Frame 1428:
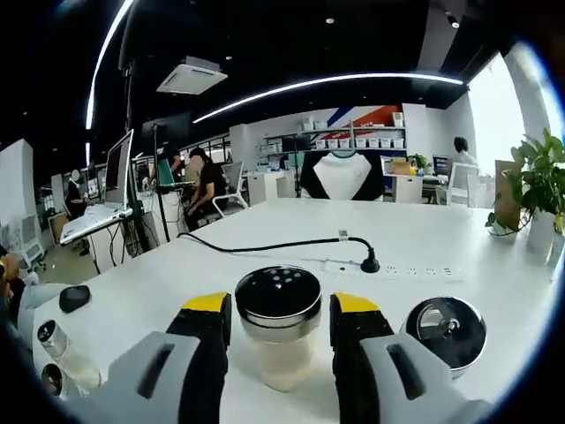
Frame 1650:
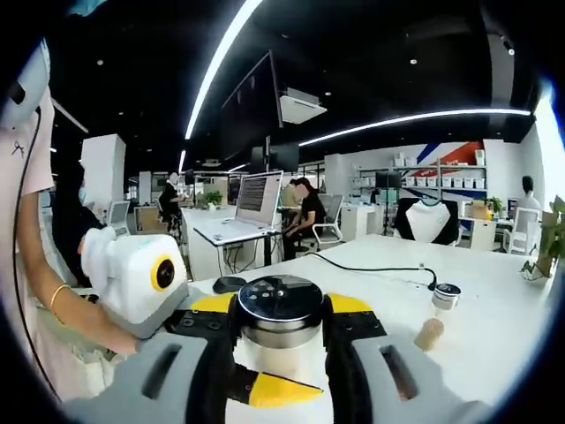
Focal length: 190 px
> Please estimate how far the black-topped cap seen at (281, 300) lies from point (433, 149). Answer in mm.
Best guess: 5560 mm.
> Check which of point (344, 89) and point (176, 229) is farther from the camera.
Point (176, 229) is further away.
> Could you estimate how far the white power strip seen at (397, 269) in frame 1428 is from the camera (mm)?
The white power strip seen at (397, 269) in frame 1428 sits about 279 mm away.
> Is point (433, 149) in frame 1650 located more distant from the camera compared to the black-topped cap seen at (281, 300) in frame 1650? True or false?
true
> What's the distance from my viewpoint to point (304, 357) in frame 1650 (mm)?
It's about 87 mm away.
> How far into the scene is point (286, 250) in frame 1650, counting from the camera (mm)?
2323 mm or so.
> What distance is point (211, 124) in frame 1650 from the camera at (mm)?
It's roughly 3886 mm from the lens.
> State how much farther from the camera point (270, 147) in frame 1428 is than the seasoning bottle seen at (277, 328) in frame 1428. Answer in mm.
Around 5172 mm deeper.
